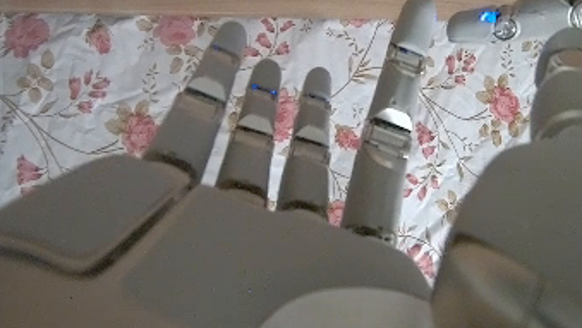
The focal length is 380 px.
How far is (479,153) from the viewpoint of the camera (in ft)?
1.939

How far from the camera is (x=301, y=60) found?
0.593 m

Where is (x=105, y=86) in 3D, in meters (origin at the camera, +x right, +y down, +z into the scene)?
(-0.267, -0.108, 0.596)

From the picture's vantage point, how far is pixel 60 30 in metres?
0.591

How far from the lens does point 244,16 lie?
581 millimetres

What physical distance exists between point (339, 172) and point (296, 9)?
0.238 m

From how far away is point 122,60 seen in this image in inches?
23.55

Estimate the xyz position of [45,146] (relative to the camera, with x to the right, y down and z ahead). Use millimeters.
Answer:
(-335, -26, 583)

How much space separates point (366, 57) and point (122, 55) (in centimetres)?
37.1

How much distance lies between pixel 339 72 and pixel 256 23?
0.148m

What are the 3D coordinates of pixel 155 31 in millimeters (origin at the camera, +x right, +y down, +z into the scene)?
(-202, -188, 598)

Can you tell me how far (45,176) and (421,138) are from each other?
1.790ft

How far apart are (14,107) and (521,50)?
781mm

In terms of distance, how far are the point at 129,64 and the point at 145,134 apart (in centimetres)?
10.1

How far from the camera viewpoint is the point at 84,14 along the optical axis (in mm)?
584

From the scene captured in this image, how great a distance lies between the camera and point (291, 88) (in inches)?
23.29

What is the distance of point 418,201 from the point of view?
58.7 cm

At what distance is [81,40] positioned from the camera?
59.3cm
